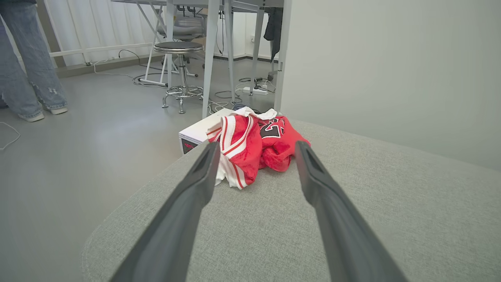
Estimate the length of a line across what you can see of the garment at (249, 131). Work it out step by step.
Real size: about 11.4 cm
Endpoints: (240, 108), (264, 167)
Apparent size = sqrt((264 - 240)^2 + (167 - 108)^2) = 64 px
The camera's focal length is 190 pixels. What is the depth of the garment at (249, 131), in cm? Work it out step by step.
Depth = focal length * real size / apparent size = 190 * 11.4 / 64 = 33.8 cm
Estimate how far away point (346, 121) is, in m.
0.713
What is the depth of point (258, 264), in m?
0.214
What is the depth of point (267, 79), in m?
2.281
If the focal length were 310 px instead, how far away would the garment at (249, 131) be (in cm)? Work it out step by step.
Depth = focal length * real size / apparent size = 310 * 11.4 / 64 = 55.2 cm
